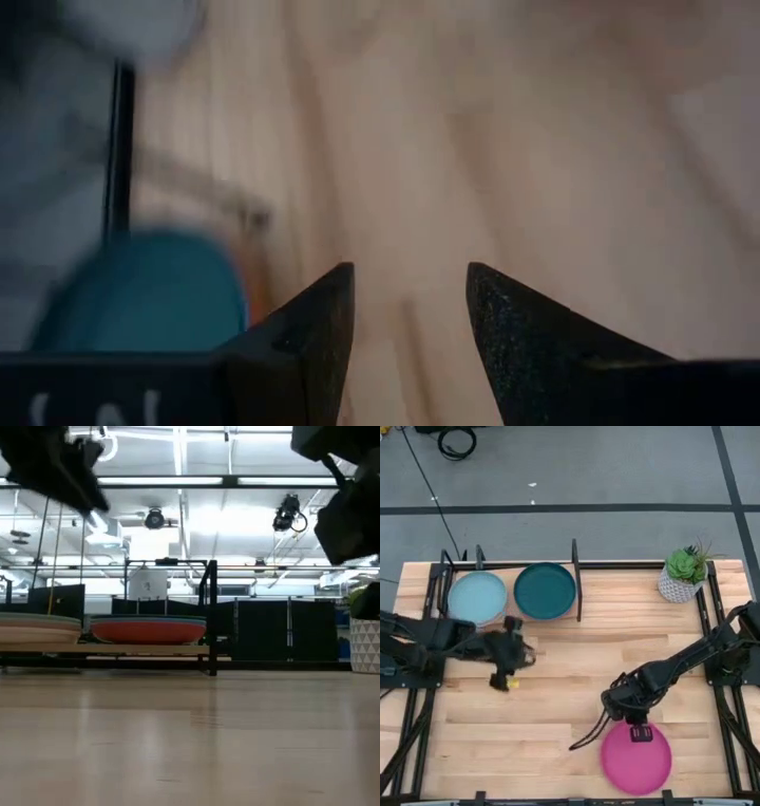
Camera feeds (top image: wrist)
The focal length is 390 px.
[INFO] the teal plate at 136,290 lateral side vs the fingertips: Left
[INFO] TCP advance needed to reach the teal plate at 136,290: 0.157 m
